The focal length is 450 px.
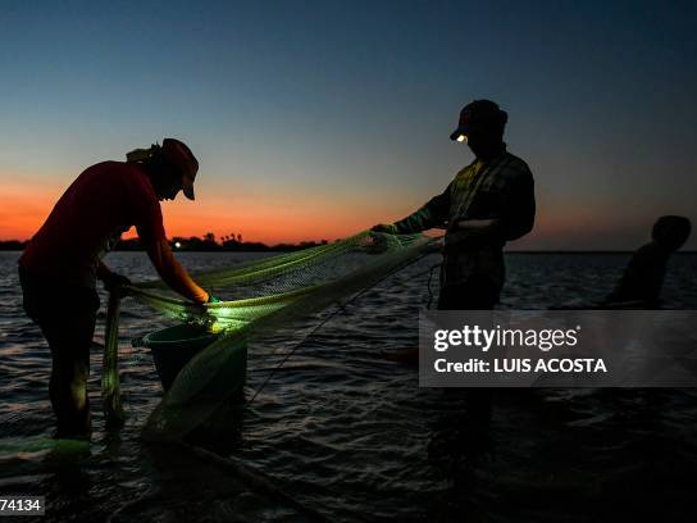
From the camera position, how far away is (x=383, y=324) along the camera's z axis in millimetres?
11296

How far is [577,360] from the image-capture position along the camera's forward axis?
21.9 ft

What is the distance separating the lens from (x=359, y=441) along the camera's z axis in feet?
13.7

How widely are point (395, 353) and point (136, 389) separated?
3931 millimetres

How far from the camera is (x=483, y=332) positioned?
4914 mm

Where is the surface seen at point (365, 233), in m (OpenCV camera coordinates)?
(0.20, -0.31, 5.15)

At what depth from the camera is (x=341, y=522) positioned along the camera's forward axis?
9.49 feet

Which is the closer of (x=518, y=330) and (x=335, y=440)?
(x=335, y=440)

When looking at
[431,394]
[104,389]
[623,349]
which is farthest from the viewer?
[623,349]

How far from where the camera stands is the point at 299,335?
3594 millimetres

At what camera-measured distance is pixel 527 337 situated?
7.31 meters

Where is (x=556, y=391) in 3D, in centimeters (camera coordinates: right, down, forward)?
(267, 167, 583)

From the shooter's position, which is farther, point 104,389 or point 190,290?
point 104,389

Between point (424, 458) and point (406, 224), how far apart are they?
257cm

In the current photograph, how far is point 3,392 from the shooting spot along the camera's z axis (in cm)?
541

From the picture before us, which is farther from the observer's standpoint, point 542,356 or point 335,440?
point 542,356

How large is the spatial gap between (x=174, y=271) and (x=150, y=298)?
2.61 feet

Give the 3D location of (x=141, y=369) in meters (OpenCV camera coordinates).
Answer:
(-2.96, 1.55, 6.50)

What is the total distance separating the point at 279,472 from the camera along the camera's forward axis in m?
3.57

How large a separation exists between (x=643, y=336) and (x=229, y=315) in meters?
5.99

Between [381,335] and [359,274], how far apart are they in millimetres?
6359

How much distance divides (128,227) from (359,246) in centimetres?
253

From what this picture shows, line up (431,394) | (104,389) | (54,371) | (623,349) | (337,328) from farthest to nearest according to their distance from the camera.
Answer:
(337,328)
(623,349)
(431,394)
(104,389)
(54,371)
